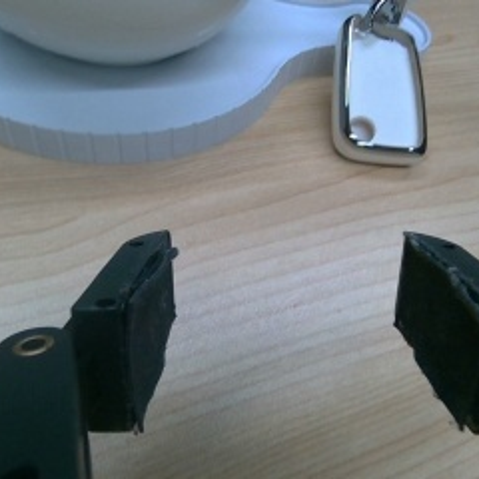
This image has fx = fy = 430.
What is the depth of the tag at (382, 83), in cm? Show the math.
Actual size ≈ 4.0 cm
Endpoints: (334, 83), (422, 83)
Size in the image = 422 - 334 = 88 px
Distance from the camera = focal length * actual size / size in the image = 430 * 4.0 / 88 = 19.5 cm
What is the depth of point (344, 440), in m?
0.123
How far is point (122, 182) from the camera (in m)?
0.166
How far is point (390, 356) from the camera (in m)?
0.141
